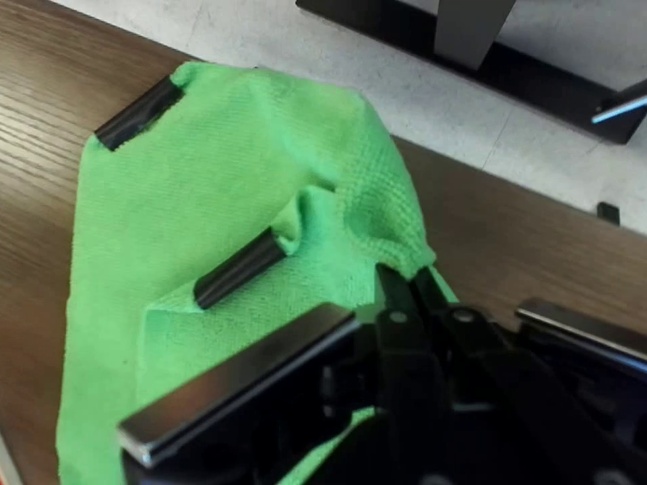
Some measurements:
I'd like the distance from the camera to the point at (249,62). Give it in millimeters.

about 985 millimeters

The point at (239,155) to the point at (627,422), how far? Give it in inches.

about 7.0 inches

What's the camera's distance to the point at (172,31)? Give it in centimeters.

about 100.9 centimeters

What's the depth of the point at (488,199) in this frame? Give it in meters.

about 0.219 meters

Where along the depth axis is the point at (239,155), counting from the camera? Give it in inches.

about 9.0 inches

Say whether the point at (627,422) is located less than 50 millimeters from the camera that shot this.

nope

